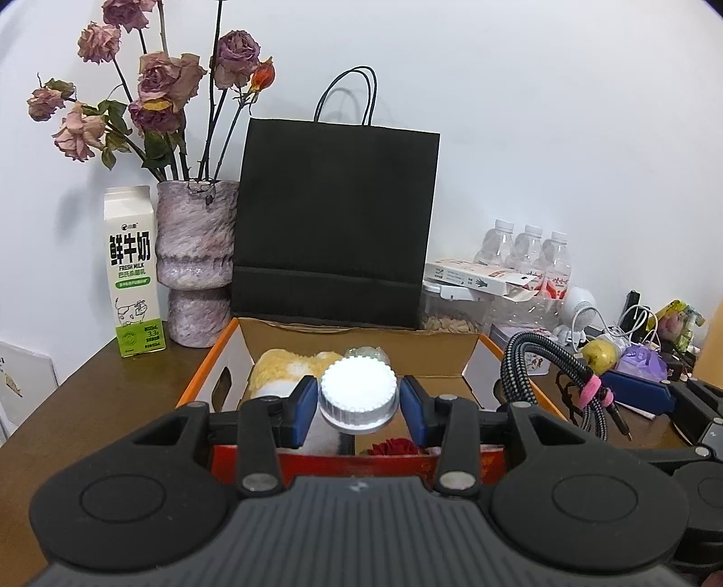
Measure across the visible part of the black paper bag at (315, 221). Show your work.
Real size ≈ 24.8 cm
Endpoints: (237, 214), (428, 233)
Apparent size = sqrt((428 - 237)^2 + (233 - 214)^2) = 192 px
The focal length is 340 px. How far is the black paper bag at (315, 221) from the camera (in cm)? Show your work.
Depth = focal length * real size / apparent size = 340 * 24.8 / 192 = 43.9 cm
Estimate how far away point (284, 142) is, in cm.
38.8
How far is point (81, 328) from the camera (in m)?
0.541
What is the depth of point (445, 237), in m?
0.545
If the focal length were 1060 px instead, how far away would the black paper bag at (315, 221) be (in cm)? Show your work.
Depth = focal length * real size / apparent size = 1060 * 24.8 / 192 = 136.9 cm
